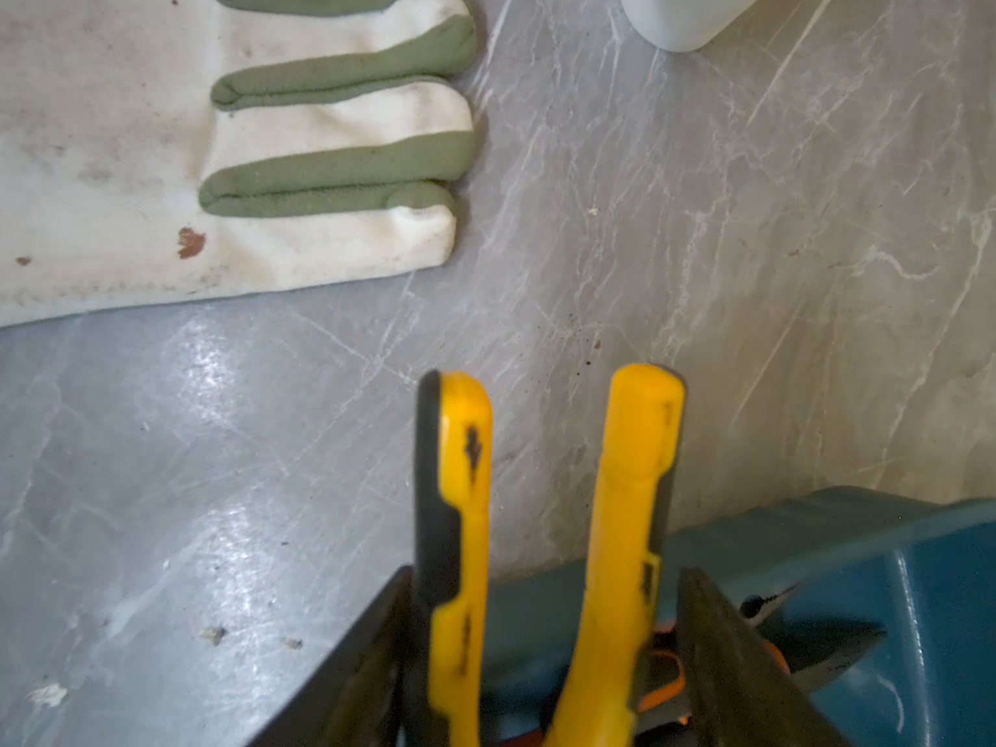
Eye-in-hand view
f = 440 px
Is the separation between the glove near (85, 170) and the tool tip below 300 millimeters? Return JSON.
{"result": true}
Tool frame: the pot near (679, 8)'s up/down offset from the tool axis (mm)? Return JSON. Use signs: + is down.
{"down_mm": -119}
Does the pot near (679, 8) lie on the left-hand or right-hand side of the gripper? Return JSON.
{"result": "right"}
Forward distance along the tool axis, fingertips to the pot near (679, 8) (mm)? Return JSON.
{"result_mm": 136}
